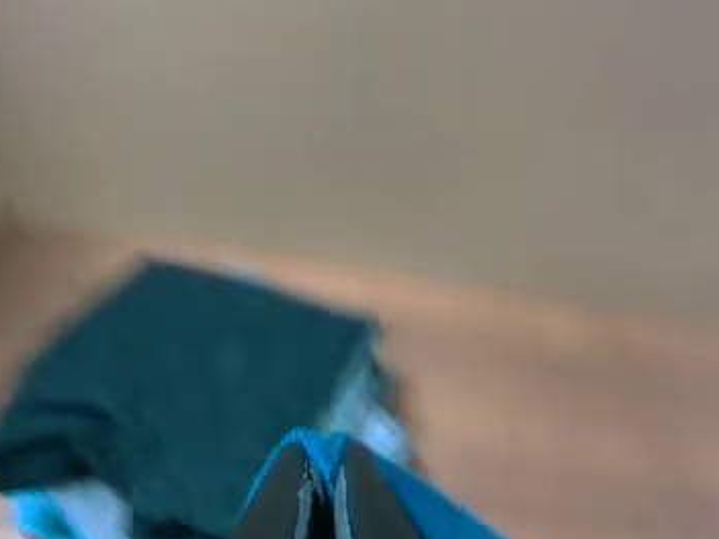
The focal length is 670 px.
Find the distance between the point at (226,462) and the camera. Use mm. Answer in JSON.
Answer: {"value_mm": 457}
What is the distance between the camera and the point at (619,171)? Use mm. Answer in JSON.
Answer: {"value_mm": 563}
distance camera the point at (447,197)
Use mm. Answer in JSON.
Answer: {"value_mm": 618}
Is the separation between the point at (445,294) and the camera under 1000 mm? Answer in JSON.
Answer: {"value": true}
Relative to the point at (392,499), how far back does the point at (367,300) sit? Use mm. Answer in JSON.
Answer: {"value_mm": 617}
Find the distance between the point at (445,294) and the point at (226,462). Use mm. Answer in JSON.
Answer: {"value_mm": 321}
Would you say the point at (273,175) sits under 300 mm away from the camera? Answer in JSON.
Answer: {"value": false}
